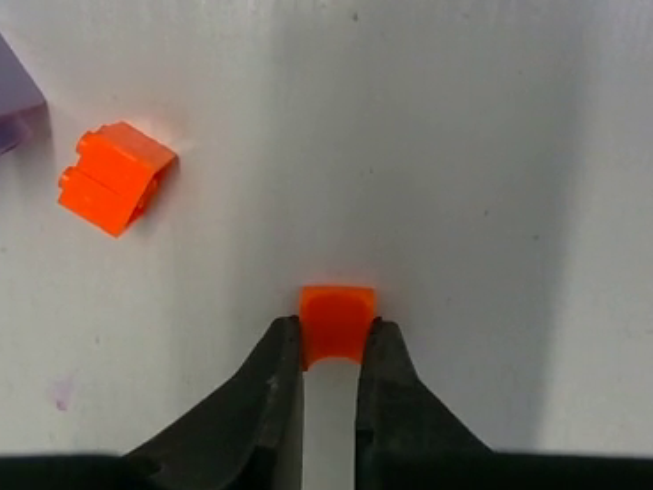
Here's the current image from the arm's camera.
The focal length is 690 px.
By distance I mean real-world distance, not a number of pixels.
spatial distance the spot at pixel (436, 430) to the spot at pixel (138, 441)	3.9 inches
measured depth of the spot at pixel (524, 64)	5.2 inches
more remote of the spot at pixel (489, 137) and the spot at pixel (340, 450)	The spot at pixel (340, 450)
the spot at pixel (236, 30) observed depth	5.3 inches
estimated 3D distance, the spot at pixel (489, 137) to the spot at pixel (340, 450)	3.1 inches
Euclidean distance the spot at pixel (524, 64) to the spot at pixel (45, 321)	4.5 inches
